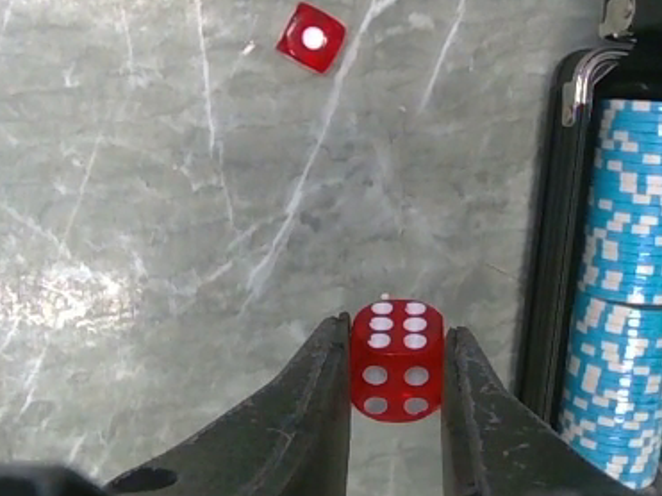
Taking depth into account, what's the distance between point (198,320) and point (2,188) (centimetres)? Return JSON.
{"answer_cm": 7.5}
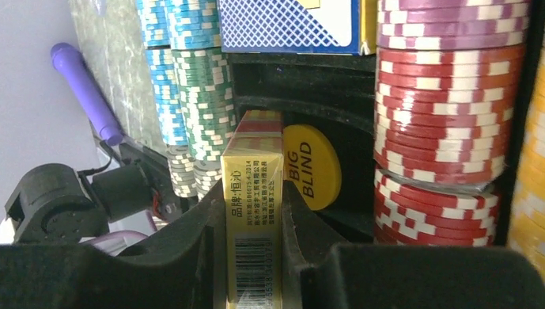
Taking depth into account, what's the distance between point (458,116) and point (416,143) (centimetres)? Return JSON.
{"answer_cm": 1.3}
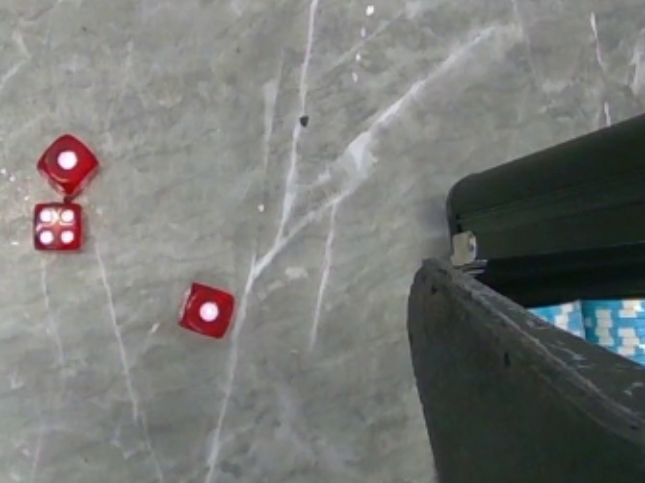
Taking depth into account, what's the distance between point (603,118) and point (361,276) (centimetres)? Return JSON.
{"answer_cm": 12.8}
